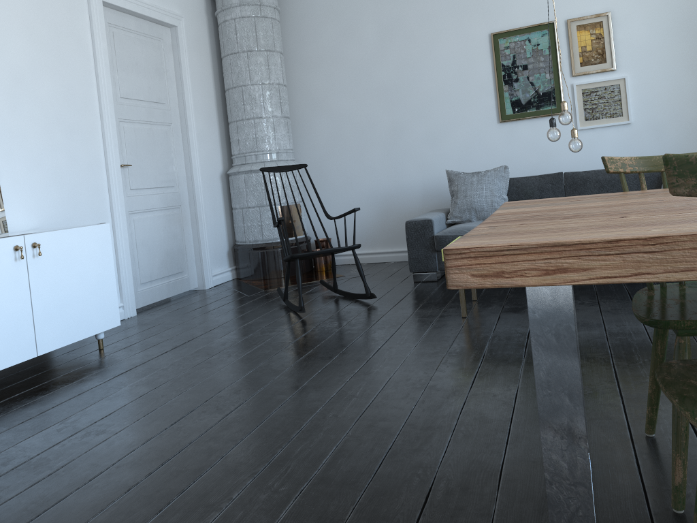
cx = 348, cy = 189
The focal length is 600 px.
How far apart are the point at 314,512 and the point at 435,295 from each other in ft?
8.61

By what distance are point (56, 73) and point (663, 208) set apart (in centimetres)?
389

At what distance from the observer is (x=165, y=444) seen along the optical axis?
2053 mm

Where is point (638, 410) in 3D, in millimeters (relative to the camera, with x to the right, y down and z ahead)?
(935, 711, 1931)

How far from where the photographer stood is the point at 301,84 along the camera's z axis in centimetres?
610

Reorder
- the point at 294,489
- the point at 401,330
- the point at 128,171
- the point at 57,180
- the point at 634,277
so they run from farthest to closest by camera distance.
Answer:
the point at 128,171 → the point at 57,180 → the point at 401,330 → the point at 294,489 → the point at 634,277

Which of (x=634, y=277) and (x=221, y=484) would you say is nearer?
(x=634, y=277)

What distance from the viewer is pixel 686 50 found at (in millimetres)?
4929

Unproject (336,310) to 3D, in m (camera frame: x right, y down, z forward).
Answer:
(-0.08, 0.79, 3.90)

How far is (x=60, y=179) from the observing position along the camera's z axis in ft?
13.0

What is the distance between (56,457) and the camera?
80.4 inches

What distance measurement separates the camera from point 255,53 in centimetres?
561

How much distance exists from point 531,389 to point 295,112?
4.39 meters

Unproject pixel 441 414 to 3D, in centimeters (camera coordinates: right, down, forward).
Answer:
(32, 77, 206)

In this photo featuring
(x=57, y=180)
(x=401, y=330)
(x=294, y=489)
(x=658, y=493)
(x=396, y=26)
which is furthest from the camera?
(x=396, y=26)

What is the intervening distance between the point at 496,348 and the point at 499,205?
2.21m

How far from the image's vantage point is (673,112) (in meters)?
4.98

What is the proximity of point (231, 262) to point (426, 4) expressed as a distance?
309 centimetres

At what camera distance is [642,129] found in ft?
16.6

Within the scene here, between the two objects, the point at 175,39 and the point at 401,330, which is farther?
the point at 175,39

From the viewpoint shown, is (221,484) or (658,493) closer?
(658,493)

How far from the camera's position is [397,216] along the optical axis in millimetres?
5827

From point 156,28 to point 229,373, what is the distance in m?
3.44
